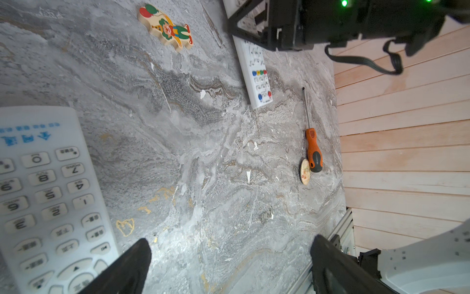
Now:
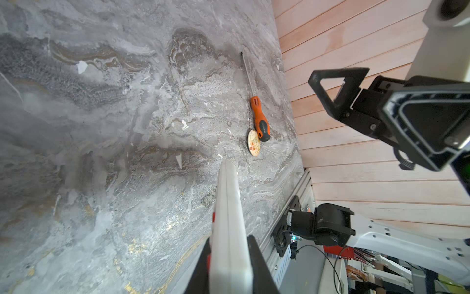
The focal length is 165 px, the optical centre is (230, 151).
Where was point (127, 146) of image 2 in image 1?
[218, 157]
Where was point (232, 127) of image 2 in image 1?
[289, 153]
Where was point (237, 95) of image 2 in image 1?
[296, 125]
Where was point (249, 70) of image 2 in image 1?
[308, 103]
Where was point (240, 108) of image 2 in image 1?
[297, 137]
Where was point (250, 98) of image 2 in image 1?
[306, 129]
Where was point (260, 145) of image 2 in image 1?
[309, 175]
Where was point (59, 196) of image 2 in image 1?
[177, 187]
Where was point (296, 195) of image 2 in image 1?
[337, 235]
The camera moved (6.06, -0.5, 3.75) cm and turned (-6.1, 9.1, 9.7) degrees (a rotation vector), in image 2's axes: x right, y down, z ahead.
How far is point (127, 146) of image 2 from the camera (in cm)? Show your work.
Same point in image 1: (218, 157)
Lens distortion: small
With the camera's turn undone = (218, 157) rotated by (6.1, -9.1, -9.7) degrees = (191, 144)
Disparity in x = 191 - 127 = 64 px
Pixels from centre = 191 - 230 = -39 px
Depth = (focal length * move right - pixels from centre * move ahead) / disparity = (165 * 6.06 - (-39) * 3.75) / 64 = (999.9 - (-146.25)) / 64 = 1146.15 / 64 = 17.9 cm
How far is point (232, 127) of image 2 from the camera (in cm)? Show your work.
Same point in image 1: (289, 153)
Lens distortion: small
With the camera's turn undone = (289, 153) rotated by (6.1, -9.1, -9.7) degrees = (259, 128)
Disparity in x = 259 - 232 = 27 px
Pixels from centre = 259 - 230 = 29 px
Depth = (focal length * move right - pixels from centre * move ahead) / disparity = (165 * 6.06 - 29 * 3.75) / 27 = (999.9 - 108.75) / 27 = 891.15 / 27 = 33.0 cm
